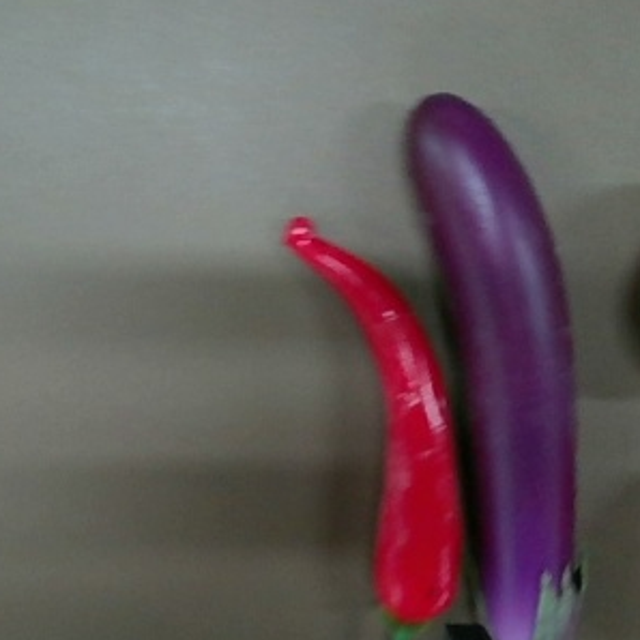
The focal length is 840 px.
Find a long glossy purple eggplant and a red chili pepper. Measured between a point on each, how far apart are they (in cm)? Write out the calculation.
Long glossy purple eggplant: pixel (486, 220), depth: about 27.7 cm
Red chili pepper: pixel (419, 550), depth: about 31.6 cm
Gap across the image: about 12.2 cm
Depth gap = 31.6 - 27.7 = 3.9 cm
Total distance = sqrt(gap across the image^2 + depth gap^2) = sqrt(12.2^2 + 3.9^2) = 12.8 cm
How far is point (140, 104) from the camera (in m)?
0.304
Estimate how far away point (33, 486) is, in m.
0.327
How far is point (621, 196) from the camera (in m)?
0.316
